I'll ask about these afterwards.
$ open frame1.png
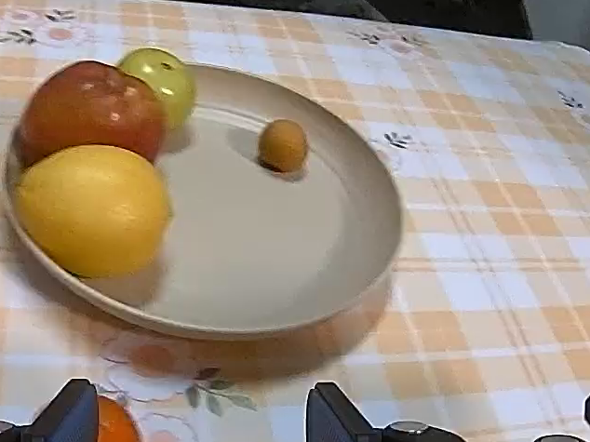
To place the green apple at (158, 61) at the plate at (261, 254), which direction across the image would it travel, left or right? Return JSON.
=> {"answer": "right"}
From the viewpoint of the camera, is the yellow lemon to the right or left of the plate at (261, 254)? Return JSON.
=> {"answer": "left"}
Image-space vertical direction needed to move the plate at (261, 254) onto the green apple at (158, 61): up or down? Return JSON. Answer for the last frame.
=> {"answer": "up"}
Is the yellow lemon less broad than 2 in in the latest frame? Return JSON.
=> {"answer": false}
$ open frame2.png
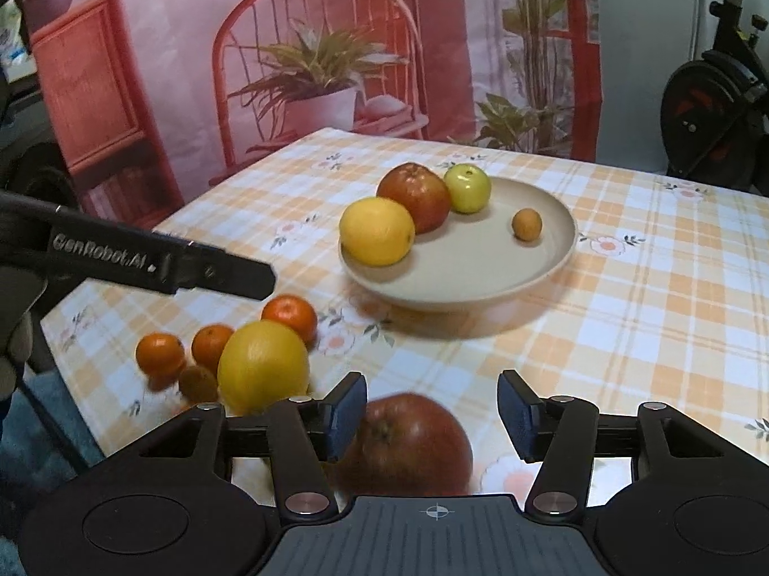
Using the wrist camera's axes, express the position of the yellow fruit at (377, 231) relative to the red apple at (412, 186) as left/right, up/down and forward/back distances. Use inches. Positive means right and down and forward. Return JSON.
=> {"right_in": -1.0, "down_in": 1.7, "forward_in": -1.3}
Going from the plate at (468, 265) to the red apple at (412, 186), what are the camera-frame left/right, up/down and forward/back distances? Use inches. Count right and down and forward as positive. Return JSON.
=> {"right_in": -1.8, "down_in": -2.7, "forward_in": 0.5}
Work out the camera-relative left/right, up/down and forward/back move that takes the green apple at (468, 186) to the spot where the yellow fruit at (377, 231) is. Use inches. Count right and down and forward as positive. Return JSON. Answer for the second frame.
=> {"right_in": -2.9, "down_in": 1.9, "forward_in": -2.4}
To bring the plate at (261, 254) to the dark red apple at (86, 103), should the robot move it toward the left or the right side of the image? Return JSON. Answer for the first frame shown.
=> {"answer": "left"}
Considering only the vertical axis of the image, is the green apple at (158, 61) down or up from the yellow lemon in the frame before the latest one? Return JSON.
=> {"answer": "up"}
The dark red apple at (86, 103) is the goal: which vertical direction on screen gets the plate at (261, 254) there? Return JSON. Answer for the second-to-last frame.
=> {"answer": "up"}
